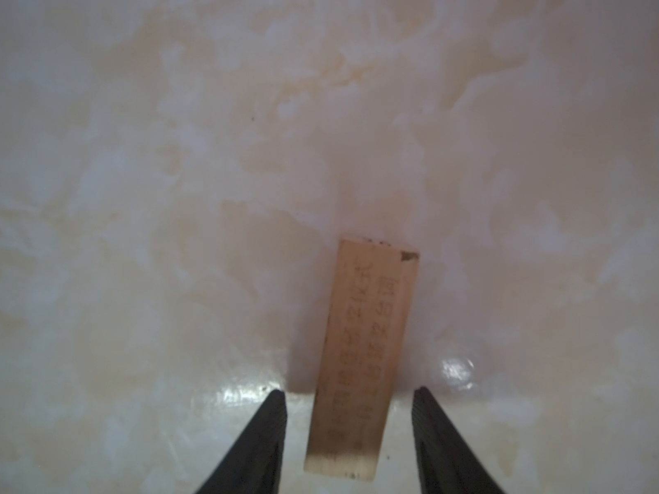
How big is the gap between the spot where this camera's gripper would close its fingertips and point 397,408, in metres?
0.023

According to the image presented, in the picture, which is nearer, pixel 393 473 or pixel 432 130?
pixel 432 130

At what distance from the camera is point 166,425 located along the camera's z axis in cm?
11.1

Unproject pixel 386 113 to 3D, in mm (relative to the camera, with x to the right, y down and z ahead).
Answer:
(19, -40, 87)

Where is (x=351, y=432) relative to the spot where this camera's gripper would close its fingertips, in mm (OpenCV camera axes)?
(2, 6, -4)

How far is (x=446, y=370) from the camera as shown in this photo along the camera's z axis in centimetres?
10.0

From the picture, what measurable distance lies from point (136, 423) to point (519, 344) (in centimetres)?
14.8

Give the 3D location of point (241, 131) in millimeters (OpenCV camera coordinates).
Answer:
(-28, -35, 91)

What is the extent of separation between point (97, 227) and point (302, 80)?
0.084 m

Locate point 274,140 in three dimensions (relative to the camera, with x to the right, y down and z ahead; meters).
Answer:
(-0.018, -0.032, 0.091)

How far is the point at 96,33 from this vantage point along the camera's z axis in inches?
3.53

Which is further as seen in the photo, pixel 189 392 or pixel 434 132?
pixel 189 392

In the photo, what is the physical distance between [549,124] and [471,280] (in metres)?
0.052

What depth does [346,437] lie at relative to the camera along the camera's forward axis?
0.091m

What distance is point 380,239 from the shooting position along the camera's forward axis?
0.308 feet

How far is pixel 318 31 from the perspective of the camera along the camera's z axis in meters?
0.085

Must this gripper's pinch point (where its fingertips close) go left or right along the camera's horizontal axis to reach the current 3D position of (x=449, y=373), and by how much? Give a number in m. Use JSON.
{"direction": "right", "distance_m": 0.038}

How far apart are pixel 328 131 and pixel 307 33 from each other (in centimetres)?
2.7

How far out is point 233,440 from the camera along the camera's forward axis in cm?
11.0

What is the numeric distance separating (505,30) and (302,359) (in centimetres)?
12.0

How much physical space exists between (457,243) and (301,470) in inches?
4.01

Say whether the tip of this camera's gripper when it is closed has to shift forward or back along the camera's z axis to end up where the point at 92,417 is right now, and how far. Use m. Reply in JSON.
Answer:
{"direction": "forward", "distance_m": 0.017}

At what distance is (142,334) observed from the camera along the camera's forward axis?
0.105 meters

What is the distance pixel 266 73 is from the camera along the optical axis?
0.088 meters
